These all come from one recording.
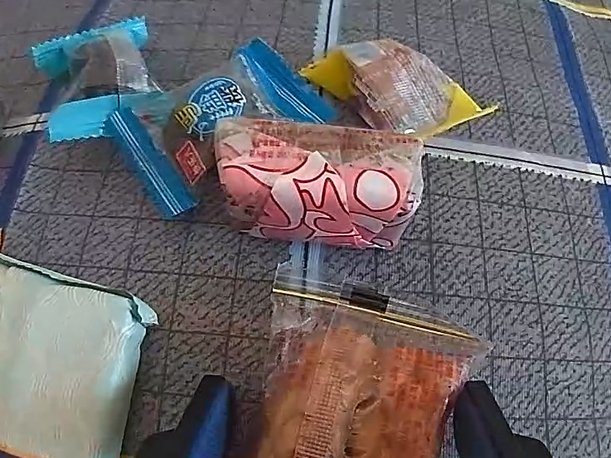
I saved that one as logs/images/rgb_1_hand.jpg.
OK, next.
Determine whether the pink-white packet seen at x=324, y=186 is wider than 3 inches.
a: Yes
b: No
b: No

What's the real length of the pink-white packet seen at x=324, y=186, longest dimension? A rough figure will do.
2 inches

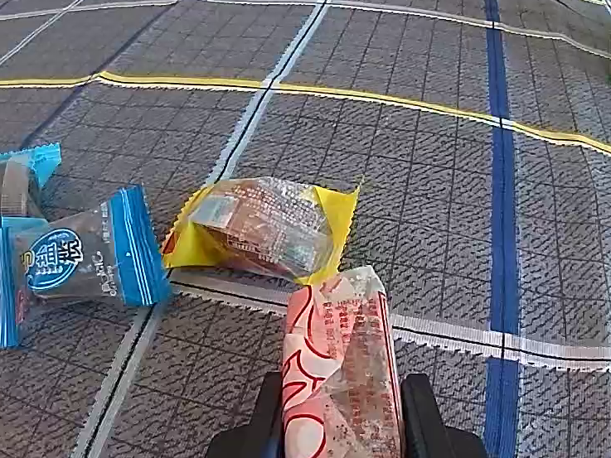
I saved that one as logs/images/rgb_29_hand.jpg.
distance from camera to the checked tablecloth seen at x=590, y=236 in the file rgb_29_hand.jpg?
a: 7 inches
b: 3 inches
a: 7 inches

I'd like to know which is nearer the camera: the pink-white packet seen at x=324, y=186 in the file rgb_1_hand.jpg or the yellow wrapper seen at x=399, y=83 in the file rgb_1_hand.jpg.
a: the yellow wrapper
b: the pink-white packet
b: the pink-white packet

